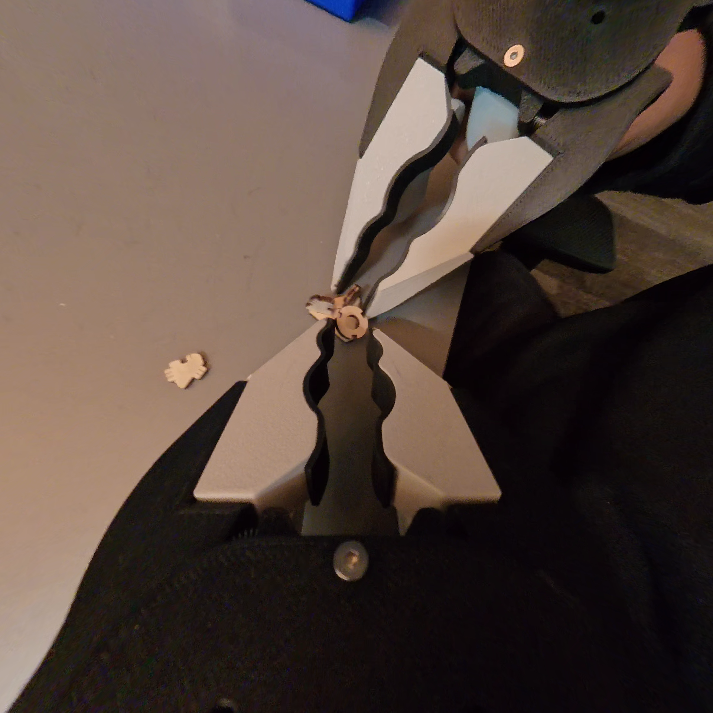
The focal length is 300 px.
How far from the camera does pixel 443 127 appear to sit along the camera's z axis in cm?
12.1

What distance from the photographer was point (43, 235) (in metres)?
0.150

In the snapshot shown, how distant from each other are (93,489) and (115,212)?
0.139 metres

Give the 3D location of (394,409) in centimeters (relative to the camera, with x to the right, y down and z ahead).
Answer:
(1.1, 1.5, 8.6)

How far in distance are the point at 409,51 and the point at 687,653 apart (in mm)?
239

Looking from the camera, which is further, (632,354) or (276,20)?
(276,20)

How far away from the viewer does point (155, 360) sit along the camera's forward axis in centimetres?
14.3

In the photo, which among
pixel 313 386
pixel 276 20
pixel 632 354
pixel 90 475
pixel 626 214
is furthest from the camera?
pixel 626 214

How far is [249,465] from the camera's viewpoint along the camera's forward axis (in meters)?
0.070

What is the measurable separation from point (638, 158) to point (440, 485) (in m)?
0.245

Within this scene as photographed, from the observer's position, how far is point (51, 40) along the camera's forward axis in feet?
0.606

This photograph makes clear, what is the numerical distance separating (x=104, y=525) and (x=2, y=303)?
0.112 meters

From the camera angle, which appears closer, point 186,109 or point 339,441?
point 339,441

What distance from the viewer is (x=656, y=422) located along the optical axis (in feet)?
0.421

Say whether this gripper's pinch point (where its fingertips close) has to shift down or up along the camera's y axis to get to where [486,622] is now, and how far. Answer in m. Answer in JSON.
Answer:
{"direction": "down", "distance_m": 0.053}

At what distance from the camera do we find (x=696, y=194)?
0.215 meters

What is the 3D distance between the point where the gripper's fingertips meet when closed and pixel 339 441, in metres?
0.058

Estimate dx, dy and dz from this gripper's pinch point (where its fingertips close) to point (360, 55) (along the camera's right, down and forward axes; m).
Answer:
(0.003, -0.226, 0.086)

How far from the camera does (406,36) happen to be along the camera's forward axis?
118 mm

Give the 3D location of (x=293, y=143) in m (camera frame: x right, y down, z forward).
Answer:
(-0.042, -0.142, 0.199)

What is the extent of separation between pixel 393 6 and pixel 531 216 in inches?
11.92

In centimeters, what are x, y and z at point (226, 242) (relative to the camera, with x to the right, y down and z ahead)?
(-7.3, -6.4, 16.9)

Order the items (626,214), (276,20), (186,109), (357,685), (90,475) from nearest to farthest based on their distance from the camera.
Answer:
1. (357,685)
2. (90,475)
3. (186,109)
4. (276,20)
5. (626,214)

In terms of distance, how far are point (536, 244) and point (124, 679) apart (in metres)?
0.369

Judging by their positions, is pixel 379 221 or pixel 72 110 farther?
pixel 72 110

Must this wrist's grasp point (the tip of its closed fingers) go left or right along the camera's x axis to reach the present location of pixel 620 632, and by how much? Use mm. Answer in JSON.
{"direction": "right", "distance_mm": 40}

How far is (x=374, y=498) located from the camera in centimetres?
14.4
